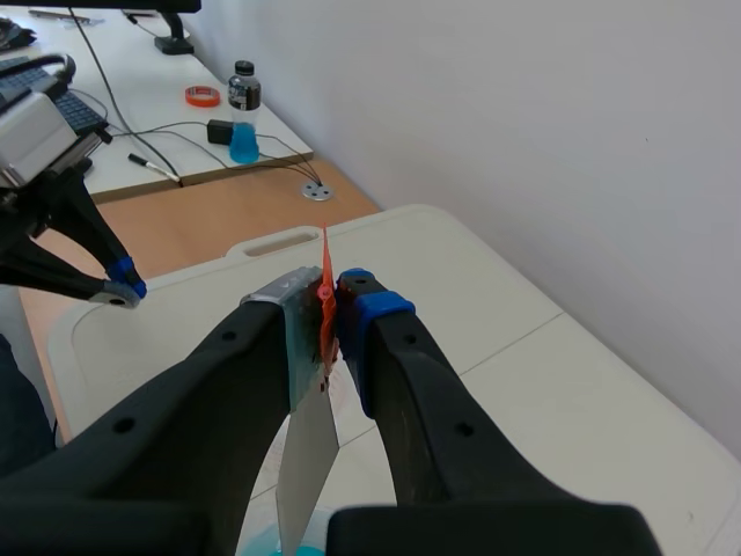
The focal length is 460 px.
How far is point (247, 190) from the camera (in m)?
1.025
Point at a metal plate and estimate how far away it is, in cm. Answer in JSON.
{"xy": [315, 191], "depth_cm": 107.1}
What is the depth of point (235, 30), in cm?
134.8
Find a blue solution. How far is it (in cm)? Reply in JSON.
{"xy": [243, 147], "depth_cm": 107.3}
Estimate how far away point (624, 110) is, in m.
0.592
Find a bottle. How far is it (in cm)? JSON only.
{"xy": [246, 89], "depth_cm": 96.1}
